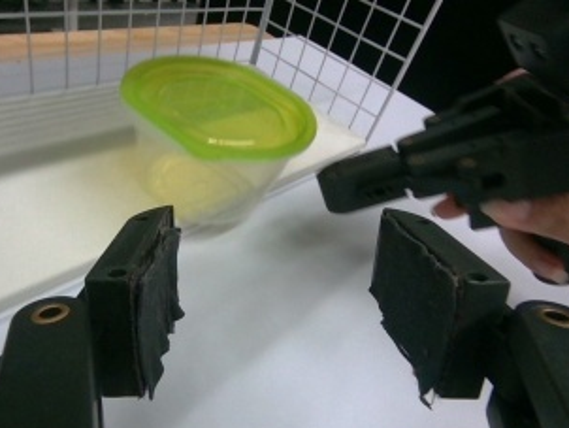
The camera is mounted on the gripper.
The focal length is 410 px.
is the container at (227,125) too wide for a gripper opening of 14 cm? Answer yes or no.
No

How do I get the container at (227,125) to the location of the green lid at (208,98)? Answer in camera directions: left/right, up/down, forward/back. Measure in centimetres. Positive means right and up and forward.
(-1.1, 1.8, 1.0)

